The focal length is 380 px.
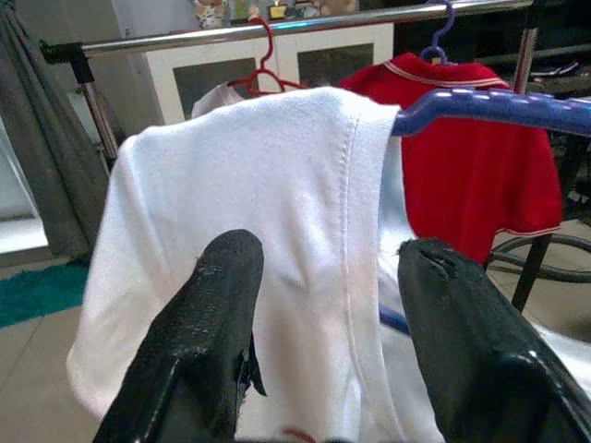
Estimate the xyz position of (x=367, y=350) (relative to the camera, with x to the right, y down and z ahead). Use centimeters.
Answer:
(2.5, 4.8, 13.9)

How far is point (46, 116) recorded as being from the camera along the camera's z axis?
1.158m

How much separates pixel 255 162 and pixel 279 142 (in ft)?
0.044

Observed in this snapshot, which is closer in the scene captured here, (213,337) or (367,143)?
(213,337)

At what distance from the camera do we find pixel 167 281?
0.184 metres

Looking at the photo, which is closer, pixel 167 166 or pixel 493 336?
pixel 493 336

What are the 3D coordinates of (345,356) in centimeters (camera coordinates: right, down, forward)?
(1.8, 5.1, 14.0)

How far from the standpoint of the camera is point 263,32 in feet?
1.784

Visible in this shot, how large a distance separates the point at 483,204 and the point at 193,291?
0.664m

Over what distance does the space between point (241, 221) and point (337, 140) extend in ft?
0.167

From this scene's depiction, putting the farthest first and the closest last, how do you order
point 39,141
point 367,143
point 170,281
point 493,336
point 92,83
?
point 39,141
point 92,83
point 170,281
point 367,143
point 493,336

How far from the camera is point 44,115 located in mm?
1157

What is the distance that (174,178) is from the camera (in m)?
0.177

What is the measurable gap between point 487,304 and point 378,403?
9.1 centimetres

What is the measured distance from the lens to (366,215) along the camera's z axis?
0.129 meters

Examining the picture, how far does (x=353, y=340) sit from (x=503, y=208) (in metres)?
0.605

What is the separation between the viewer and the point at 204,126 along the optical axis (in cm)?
15.9

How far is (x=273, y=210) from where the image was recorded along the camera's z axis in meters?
0.147

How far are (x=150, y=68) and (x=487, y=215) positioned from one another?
2.850 ft

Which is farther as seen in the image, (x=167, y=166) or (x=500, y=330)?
(x=167, y=166)

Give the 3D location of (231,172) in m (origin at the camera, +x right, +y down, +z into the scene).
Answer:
(-0.029, -0.021, 0.162)

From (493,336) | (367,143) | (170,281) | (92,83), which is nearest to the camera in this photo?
(493,336)

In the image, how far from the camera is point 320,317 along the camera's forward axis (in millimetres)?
140
